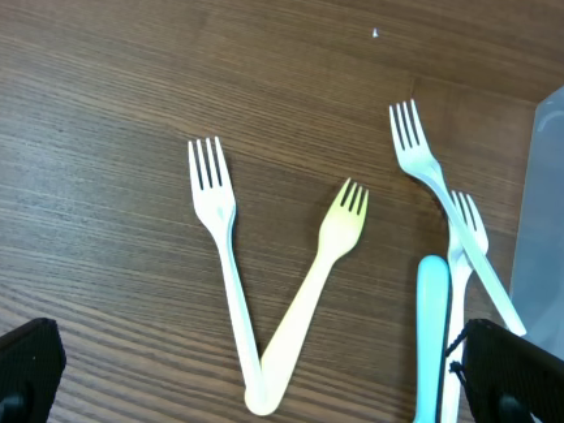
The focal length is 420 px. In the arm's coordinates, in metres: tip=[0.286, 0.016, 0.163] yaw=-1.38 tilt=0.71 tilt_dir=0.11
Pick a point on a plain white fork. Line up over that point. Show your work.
Plain white fork: at (214, 199)
Going straight down, the gripper lands at: (244, 314)
Error right in the picture ~ -0.021 m
Error up in the picture ~ 0.072 m
Picture right, in the arm's axes = (cos(yaw), sin(yaw)) = (cos(-1.38), sin(-1.38)) = (0.190, -0.982)
Picture up, in the arm's axes = (-sin(yaw), cos(yaw)) = (0.982, 0.190)
Move = error right * picture right + error up * picture up = -0.021 * (0.190, -0.982) + 0.072 * (0.982, 0.190) = (0.067, 0.034) m
New position = tip + move = (0.286, 0.016) + (0.067, 0.034) = (0.353, 0.050) m
Length of the move = sqrt(0.067**2 + 0.034**2) = 0.075 m
Lined up before moving (within 0.02 m)? 0.075 >= 0.02, so no
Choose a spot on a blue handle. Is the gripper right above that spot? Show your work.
Blue handle: at (434, 271)
Going straight down, the gripper lands at: (244, 314)
Error right in the picture ~ 0.125 m
Error up in the picture ~ 0.028 m
Picture right, in the arm's axes = (cos(yaw), sin(yaw)) = (cos(-1.38), sin(-1.38)) = (0.190, -0.982)
Picture up, in the arm's axes = (-sin(yaw), cos(yaw)) = (0.982, 0.190)
Move = error right * picture right + error up * picture up = 0.125 * (0.190, -0.982) + 0.028 * (0.982, 0.190) = (0.051, -0.117) m
New position = tip + move = (0.286, 0.016) + (0.051, -0.117) = (0.337, -0.101) m
Length of the move = sqrt(0.051**2 + (-0.117)**2) = 0.128 m
Lined up (within 0.02 m)? 0.128 >= 0.02, so no
